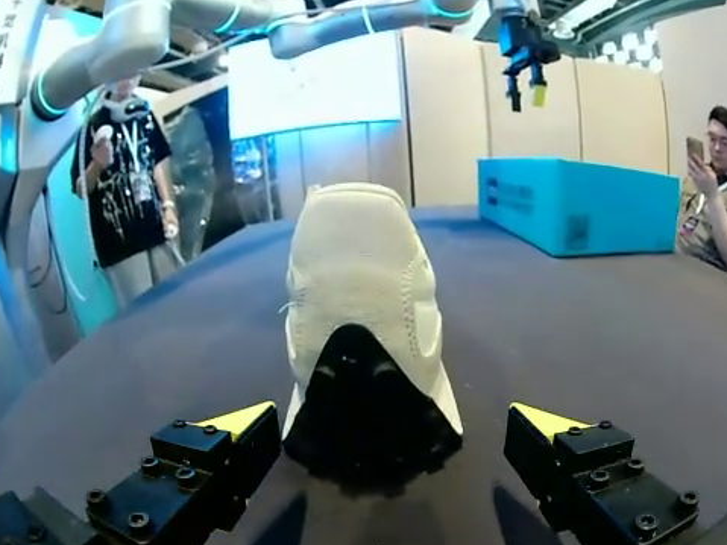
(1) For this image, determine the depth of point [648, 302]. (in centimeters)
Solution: about 23.4 cm
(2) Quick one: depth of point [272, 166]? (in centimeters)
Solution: about 208.1 cm
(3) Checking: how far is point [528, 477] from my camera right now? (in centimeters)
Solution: about 7.6 cm
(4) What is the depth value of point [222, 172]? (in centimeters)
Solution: about 214.1 cm
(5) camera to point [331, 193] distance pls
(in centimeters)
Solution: about 10.8 cm
